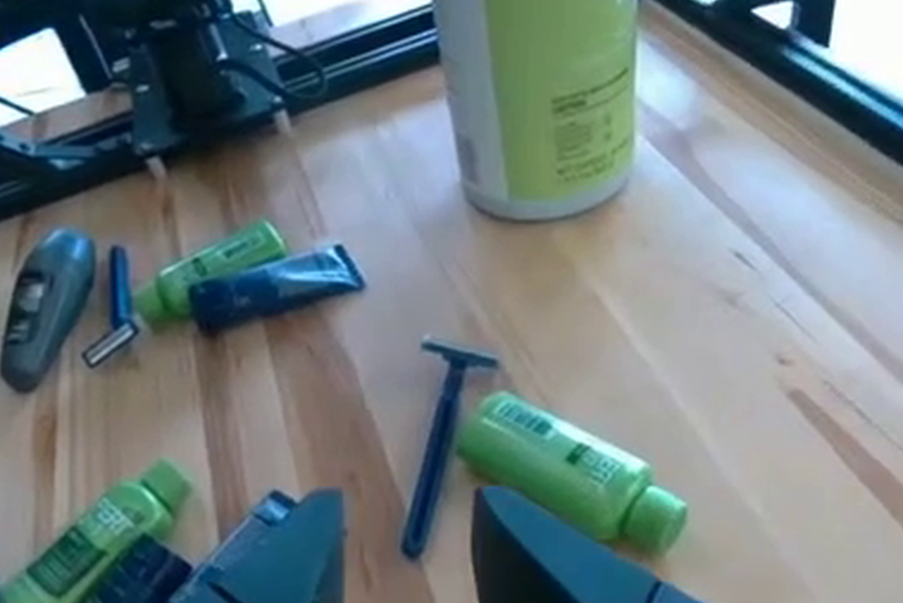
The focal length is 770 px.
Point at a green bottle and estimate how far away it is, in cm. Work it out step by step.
Location: (587, 480)
Opposite edges: (472, 417), (680, 533)
Span in the image = sqrt((680 - 472)^2 + (533 - 417)^2) = 238 px
True span ≈ 9.7 cm
Depth = focal length * true span / span in the image = 770 * 9.7 / 238 = 31.4 cm
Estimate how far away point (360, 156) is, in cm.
55.1
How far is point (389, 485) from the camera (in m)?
0.359
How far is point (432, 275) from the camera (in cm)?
45.0
